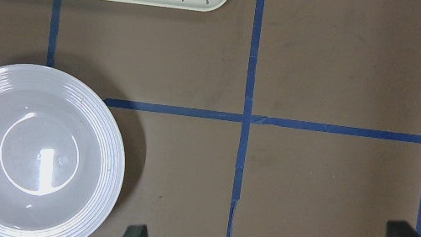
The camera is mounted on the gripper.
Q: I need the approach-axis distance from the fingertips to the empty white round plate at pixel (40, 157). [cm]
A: Around 31.1 cm.
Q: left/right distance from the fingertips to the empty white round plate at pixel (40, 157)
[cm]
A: Left 25.2 cm.
